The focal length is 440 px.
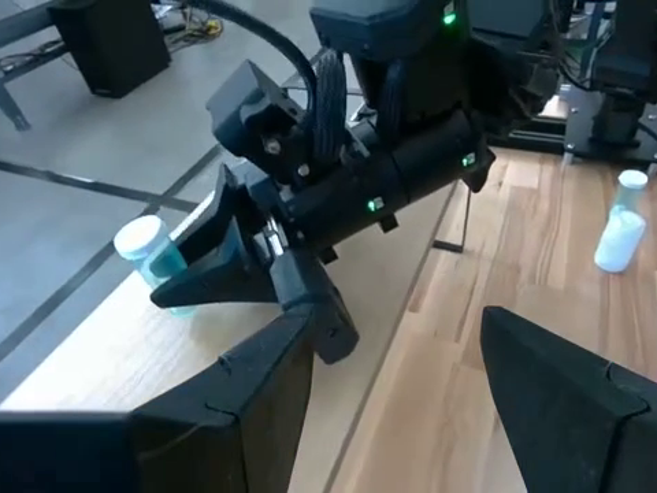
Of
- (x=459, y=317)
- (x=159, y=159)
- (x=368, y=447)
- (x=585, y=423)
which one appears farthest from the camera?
(x=159, y=159)

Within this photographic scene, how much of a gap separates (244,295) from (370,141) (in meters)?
0.111

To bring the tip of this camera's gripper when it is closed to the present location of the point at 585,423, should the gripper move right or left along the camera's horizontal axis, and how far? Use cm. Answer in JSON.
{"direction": "right", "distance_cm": 1.9}

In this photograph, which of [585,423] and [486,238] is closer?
[585,423]

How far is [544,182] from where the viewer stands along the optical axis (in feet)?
1.868

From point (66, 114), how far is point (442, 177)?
3.420 metres

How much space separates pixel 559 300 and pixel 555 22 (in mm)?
321

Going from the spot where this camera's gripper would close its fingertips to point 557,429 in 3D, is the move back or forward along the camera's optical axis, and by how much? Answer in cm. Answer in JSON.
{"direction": "back", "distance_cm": 3.8}

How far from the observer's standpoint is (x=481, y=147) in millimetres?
220

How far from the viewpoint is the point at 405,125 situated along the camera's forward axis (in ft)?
0.694

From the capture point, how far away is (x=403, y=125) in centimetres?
21.1

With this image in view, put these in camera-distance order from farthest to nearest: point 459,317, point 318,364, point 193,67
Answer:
1. point 193,67
2. point 459,317
3. point 318,364

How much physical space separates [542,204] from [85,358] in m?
0.506

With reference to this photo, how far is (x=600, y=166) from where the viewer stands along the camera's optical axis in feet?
1.895

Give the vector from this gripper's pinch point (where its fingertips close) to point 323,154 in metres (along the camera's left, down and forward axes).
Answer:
(0.021, -0.064, 0.106)

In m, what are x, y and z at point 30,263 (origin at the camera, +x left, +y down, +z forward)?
(1.257, 0.073, 1.976)

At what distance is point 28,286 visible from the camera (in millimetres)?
1867

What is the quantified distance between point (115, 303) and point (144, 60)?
3.409 meters

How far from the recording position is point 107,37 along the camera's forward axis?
2.954 m

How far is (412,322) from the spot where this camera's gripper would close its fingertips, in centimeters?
34.5

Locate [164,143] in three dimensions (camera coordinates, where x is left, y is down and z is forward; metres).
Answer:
(0.919, -0.585, 2.592)

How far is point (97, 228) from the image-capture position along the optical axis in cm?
209.8

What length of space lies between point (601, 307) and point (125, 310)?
0.422 metres

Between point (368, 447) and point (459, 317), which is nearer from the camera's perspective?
point (368, 447)

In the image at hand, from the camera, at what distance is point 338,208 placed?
223 millimetres

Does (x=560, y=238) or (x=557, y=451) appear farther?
(x=560, y=238)

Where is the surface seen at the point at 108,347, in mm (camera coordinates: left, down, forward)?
(137, 63, 288)
